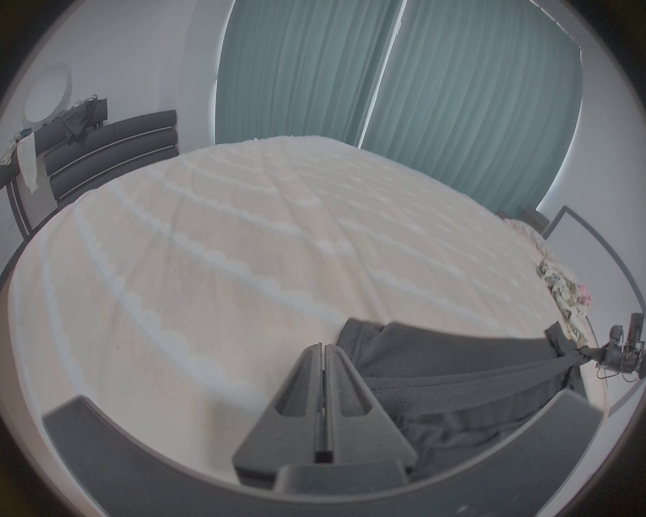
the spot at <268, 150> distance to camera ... 43.9 centimetres
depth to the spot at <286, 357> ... 10.1 centimetres
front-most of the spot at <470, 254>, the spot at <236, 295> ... The spot at <236, 295>
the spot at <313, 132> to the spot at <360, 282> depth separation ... 113.3 centimetres
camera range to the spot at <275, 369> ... 9.4 centimetres
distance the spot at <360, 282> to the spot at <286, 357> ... 9.2 centimetres
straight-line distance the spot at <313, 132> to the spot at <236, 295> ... 161.1 centimetres
